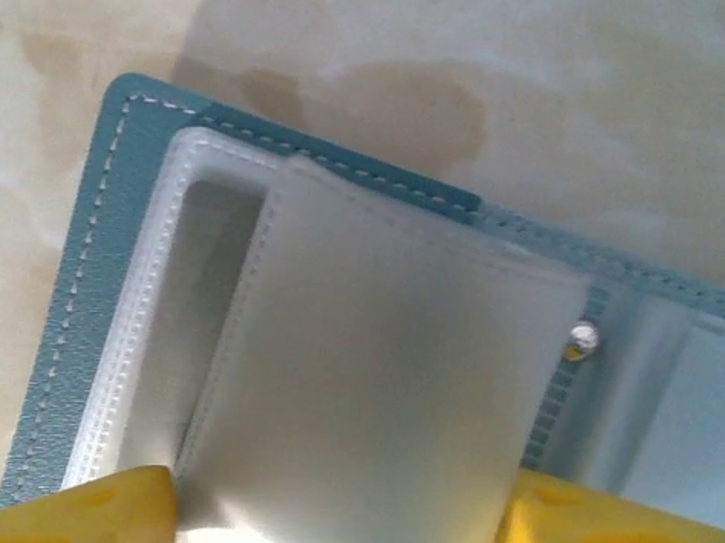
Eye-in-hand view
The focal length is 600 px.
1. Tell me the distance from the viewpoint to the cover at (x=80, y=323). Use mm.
97 mm.
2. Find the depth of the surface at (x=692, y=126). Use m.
0.100 m from the camera.
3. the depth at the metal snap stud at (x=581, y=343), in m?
Estimated at 0.098 m.
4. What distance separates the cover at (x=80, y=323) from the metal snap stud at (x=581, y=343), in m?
I'd say 0.082 m.
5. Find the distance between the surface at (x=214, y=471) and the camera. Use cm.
About 9.2 cm.
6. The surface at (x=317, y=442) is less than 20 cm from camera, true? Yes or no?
Yes
